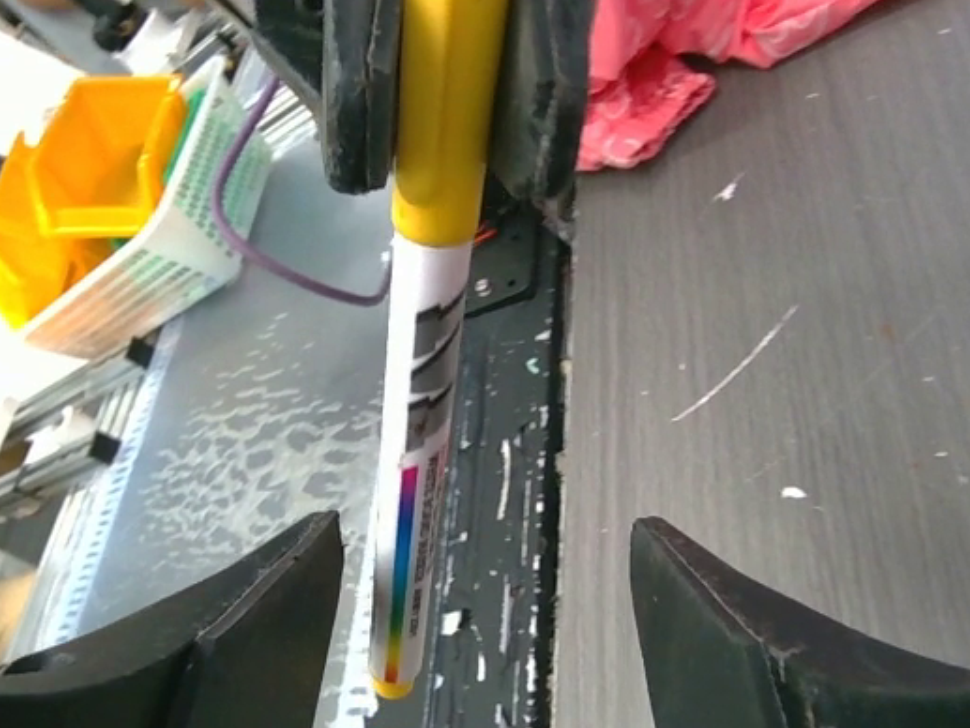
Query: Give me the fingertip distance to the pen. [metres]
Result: roughly 0.09 metres
